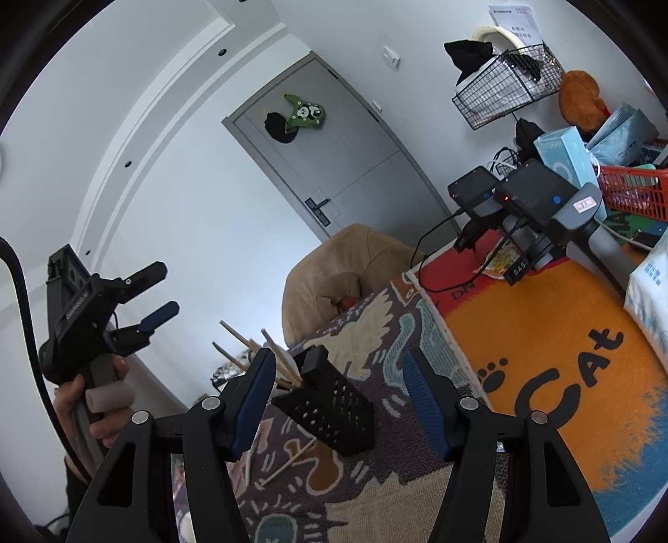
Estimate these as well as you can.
Query: Depth ordering question: the spot at (279, 218) in front of the spot at (149, 292) relative to the camera?
(A) Yes
(B) No
Result: A
Query: Which is nearer to the camera, would you say: the spot at (119, 315) or the spot at (173, 138)?
(A) the spot at (119, 315)
(B) the spot at (173, 138)
Result: B
Query: I'm trying to figure out if the spot at (256, 389) or the spot at (501, 168) is closer to the camera. Which?
(A) the spot at (256, 389)
(B) the spot at (501, 168)
Result: A
Query: How far away does the spot at (284, 388) sit from the point where this was shot?
(A) 23 centimetres
(B) 36 centimetres
(C) 15 centimetres
Result: A
Query: Next, the distance between the spot at (173, 138) and the spot at (501, 168).
(A) 632 centimetres
(B) 381 centimetres
(C) 229 centimetres
(D) 138 centimetres
Result: C
